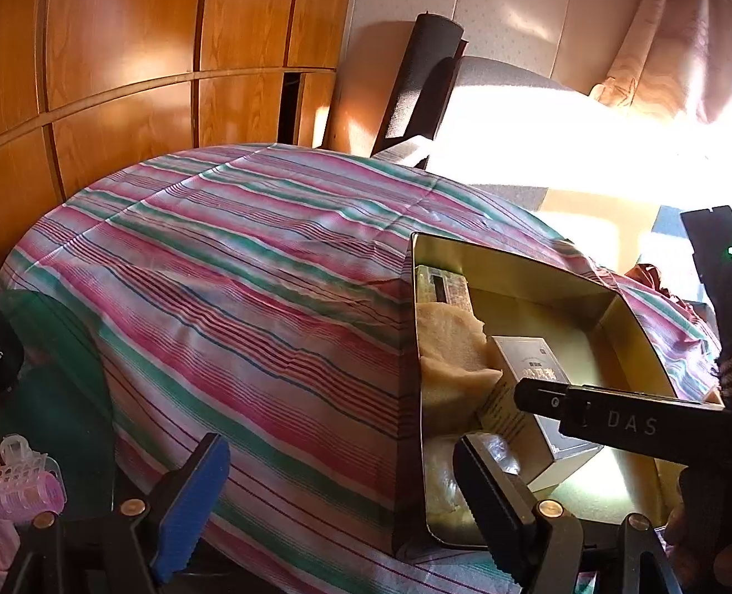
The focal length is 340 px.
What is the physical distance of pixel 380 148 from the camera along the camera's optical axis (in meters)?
1.134

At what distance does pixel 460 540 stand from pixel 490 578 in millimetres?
33

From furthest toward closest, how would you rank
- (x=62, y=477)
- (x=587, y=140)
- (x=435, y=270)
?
(x=587, y=140) > (x=435, y=270) > (x=62, y=477)

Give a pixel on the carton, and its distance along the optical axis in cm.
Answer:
[538,444], 15.8 cm

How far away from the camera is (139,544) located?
4.6cm

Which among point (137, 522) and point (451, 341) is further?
point (451, 341)

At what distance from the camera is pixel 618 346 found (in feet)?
1.053

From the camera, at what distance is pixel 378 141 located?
1.143 m

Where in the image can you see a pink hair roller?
(24, 491)

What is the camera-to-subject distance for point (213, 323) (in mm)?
257

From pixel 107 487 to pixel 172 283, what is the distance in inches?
7.38

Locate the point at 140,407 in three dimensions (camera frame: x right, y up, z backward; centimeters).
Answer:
(-15.1, -7.0, -18.3)

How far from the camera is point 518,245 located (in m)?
0.475

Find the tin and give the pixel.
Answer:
(554,272)

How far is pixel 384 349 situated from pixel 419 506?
0.149m

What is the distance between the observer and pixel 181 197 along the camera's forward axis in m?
0.426

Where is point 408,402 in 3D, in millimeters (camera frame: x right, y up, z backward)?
(26, -63, -198)

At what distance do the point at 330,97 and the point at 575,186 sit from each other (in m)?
0.986

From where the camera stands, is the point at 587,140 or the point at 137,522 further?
the point at 587,140

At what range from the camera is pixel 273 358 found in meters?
0.240
